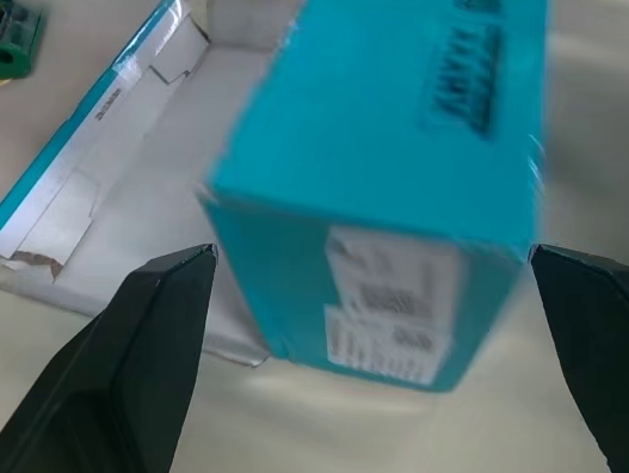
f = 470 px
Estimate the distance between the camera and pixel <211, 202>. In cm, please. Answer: 12 cm.
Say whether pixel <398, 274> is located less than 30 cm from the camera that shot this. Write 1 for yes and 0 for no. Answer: 1
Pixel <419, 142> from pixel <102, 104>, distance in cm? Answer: 20 cm.
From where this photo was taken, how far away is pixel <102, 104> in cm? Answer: 26 cm.
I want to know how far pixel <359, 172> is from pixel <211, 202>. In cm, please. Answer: 4 cm.
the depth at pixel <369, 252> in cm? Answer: 12 cm.
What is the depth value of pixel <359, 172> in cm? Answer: 12 cm.
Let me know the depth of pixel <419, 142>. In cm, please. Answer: 12 cm.
